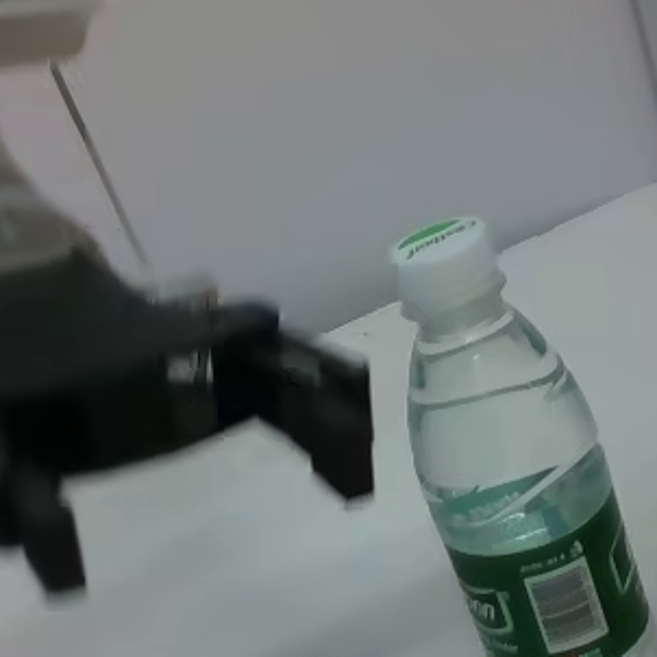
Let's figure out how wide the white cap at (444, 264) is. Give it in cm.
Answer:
2.9 centimeters
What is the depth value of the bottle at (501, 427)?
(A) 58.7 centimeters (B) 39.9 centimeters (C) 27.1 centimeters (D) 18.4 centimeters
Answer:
B
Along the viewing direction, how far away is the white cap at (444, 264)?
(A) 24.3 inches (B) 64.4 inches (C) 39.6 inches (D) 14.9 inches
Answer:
D
